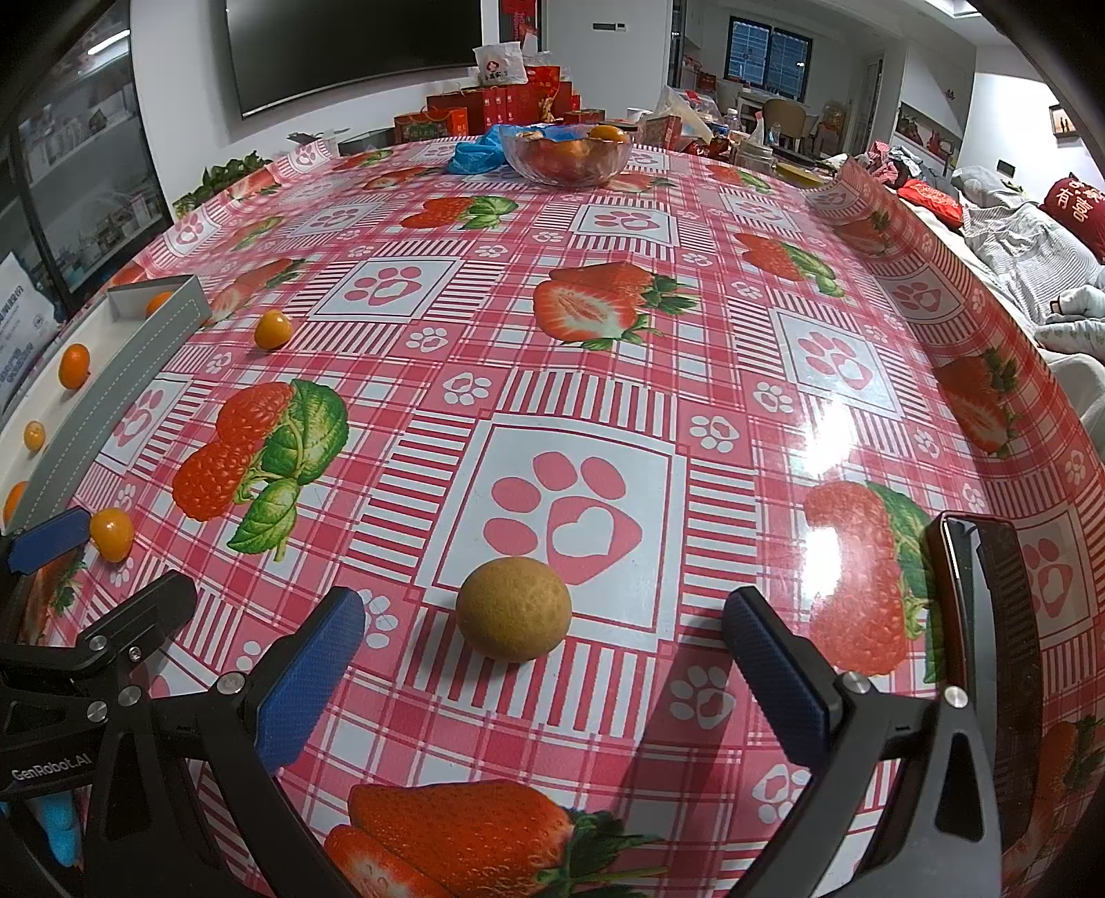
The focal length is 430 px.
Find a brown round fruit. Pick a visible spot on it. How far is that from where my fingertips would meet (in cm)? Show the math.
Where the fingertips would meet: at (545, 589), depth ≈ 12.9 cm
Brown round fruit: at (512, 603), depth ≈ 9.1 cm
Ahead = object depth - fingertip depth = 9.1 - 12.9 = -3.8 cm
Right of the fingertips ≈ -0.8 cm
Down from the fingertips ≈ -0.8 cm
Distance = sqrt(ahead^2 + right^2 + down^2) = sqrt((-3.8)^2 + (-0.8)^2 + (-0.8)^2) = 4.0 cm
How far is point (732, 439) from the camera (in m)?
0.15
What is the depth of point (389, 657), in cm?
10.5
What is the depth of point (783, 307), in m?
0.21
